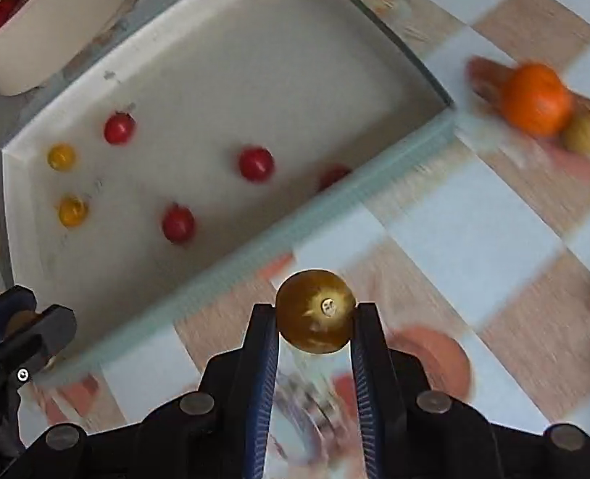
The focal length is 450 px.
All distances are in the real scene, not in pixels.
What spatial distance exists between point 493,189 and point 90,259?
251 mm

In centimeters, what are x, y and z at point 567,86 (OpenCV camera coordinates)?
(15.6, -8.5, 20.9)

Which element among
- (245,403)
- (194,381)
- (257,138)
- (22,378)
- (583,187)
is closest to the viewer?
(245,403)

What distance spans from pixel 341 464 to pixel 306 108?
0.649 ft

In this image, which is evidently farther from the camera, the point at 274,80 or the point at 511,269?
the point at 274,80

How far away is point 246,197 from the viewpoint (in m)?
0.251

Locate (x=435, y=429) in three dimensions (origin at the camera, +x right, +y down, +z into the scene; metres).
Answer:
(0.024, 0.033, 0.070)

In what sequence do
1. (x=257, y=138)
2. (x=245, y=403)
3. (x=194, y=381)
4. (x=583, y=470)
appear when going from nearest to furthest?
(x=583, y=470)
(x=245, y=403)
(x=194, y=381)
(x=257, y=138)

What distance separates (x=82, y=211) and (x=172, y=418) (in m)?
0.248

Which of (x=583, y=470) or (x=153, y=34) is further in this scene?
(x=153, y=34)

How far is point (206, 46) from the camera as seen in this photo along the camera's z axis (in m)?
0.301

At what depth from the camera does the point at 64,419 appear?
0.837 ft

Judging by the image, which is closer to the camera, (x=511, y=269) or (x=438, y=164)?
(x=511, y=269)

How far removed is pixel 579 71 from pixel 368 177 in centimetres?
14.8

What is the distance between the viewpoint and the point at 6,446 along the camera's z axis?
0.333 ft

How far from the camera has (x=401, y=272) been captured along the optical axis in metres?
0.215

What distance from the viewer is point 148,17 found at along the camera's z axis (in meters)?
0.295

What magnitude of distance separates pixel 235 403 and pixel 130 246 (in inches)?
8.36

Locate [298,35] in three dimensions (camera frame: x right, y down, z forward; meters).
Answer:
(0.002, -0.136, 0.276)

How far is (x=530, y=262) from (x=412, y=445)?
6.23 inches

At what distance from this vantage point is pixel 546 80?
0.184m

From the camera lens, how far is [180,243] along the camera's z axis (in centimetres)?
25.7

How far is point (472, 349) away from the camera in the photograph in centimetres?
19.4
